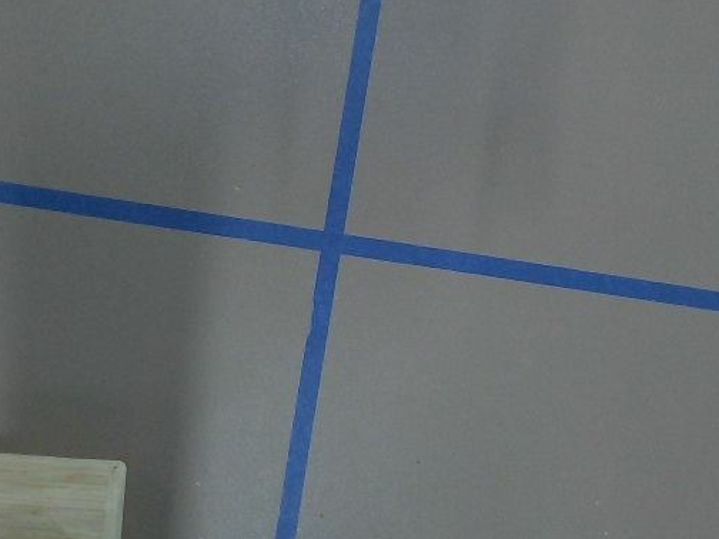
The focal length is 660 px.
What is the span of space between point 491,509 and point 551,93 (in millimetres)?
215

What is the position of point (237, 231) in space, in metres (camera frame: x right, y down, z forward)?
(-0.060, -0.019, 0.321)

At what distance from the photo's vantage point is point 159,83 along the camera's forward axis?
0.31 meters

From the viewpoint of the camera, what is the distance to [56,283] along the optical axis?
0.31 meters

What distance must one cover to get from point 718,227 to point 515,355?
0.13 m

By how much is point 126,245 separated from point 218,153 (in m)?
0.06

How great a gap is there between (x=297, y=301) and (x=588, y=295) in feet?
0.49

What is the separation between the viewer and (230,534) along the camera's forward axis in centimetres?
32.9

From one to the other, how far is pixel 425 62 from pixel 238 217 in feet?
0.39

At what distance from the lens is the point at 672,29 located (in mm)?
338

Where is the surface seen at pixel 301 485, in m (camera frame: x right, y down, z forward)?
(-0.029, 0.109, 0.332)

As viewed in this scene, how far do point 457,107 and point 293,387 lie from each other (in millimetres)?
162

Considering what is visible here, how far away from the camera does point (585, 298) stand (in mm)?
341

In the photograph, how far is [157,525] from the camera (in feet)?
1.07

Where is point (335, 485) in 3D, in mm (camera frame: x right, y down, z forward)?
(-12, 109, 333)

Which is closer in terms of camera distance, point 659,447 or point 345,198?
point 345,198

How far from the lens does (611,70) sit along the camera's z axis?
1.102 feet

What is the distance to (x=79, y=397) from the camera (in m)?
0.32

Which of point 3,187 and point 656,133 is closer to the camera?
point 3,187

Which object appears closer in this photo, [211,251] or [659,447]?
[211,251]

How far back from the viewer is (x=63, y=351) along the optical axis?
316 mm
